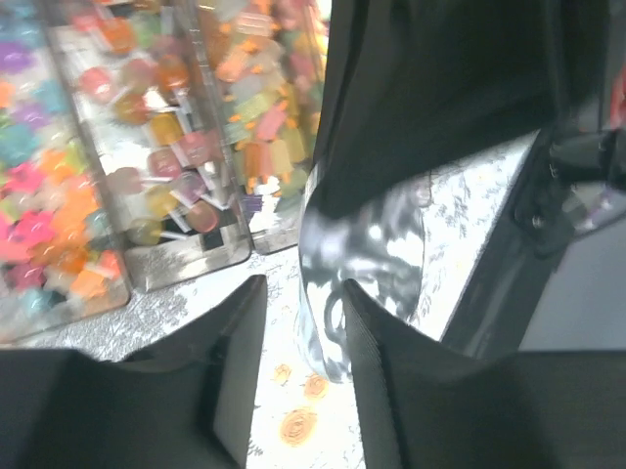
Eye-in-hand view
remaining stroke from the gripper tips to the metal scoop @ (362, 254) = 1.0cm.
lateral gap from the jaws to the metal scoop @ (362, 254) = 2.4cm right.
